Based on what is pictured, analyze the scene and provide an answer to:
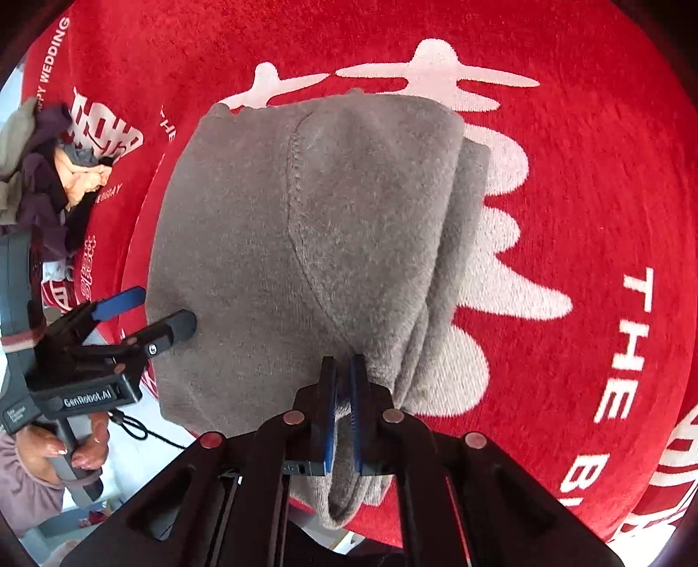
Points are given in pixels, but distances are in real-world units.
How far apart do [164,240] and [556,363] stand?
0.851 feet

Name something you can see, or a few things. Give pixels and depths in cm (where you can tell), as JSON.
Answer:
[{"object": "red cloth", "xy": [589, 175]}, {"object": "garment", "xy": [271, 227], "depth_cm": 12.0}]

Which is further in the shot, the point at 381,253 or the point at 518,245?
the point at 518,245

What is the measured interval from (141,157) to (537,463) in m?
0.77

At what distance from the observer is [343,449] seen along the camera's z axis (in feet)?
0.36

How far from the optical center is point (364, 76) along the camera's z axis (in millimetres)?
185

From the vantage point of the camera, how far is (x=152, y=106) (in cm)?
30.3

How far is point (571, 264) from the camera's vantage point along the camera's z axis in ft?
0.36

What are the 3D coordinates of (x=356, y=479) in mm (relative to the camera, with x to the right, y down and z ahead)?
(6, 90, 111)

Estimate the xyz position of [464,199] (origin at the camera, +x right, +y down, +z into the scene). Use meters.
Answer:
(0.058, -0.047, 0.114)

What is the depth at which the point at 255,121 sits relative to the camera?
147 mm

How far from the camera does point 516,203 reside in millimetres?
128

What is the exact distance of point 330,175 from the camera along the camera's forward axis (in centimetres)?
11.1

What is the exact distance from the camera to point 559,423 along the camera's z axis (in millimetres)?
102

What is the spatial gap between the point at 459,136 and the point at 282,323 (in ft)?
0.41

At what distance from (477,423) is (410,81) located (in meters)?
0.25

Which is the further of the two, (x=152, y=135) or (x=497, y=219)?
(x=152, y=135)

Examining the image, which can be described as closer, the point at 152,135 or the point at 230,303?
the point at 230,303
